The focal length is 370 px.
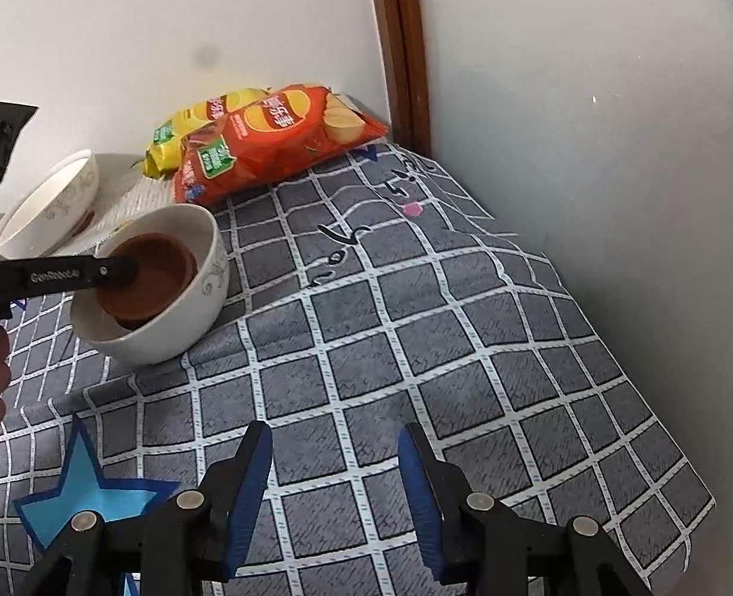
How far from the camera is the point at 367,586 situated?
130 millimetres

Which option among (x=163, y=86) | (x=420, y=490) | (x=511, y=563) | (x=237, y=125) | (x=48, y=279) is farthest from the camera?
(x=163, y=86)

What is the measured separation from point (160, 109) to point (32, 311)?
1.097ft

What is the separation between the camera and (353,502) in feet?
0.517

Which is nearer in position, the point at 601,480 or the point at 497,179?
the point at 601,480

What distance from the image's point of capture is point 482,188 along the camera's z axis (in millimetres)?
453

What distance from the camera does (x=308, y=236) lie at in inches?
10.95

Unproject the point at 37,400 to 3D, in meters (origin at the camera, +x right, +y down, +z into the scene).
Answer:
(-0.282, 0.079, 0.209)

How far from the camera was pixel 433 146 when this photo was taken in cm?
54.9

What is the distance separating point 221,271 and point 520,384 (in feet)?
0.610

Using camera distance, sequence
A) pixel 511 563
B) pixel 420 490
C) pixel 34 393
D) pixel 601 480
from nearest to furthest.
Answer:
pixel 511 563 → pixel 420 490 → pixel 601 480 → pixel 34 393

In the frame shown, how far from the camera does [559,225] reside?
32.5 centimetres

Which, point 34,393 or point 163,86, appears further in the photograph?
point 163,86

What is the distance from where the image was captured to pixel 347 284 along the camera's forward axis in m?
0.224

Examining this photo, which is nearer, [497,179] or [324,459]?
[324,459]

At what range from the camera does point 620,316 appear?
0.880 ft

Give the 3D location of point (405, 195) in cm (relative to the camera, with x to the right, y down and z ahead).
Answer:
(3.4, -8.8, 30.6)

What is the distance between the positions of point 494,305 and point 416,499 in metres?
0.153

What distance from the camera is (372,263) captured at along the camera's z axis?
229 millimetres

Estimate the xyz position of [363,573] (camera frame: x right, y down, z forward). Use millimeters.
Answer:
(1, 127, 134)

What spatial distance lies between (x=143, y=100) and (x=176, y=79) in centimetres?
5.7

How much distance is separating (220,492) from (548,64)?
1.191 ft
